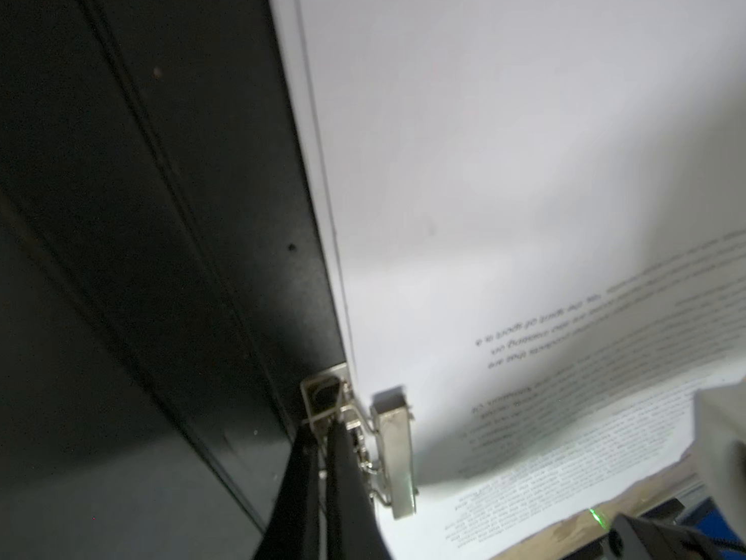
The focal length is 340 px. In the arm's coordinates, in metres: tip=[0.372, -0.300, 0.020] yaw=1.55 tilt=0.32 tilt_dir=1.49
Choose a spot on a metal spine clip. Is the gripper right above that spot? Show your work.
Metal spine clip: pixel (391, 453)
Where the gripper would land: (326, 427)
Gap right in the image ≈ 0.020 m
Gap up in the image ≈ -0.016 m
Image right, in the arm's axes = (cos(yaw), sin(yaw)) = (cos(1.55), sin(1.55)) = (0.021, 1.000)
Image up, in the arm's axes = (-sin(yaw), cos(yaw)) = (-1.000, 0.021)
Move = gap right · image right + gap up · image up = 0.020 · (0.021, 1.000) + (-0.016) · (-1.000, 0.021) = (0.016, 0.020) m
Goal = tip + move = (0.372, -0.300) + (0.016, 0.020) = (0.388, -0.280) m
Distance to move = √(0.016² + 0.020²) = 0.026 m
Lined up (within 0.02 m)? 0.026 ≥ 0.02, so no
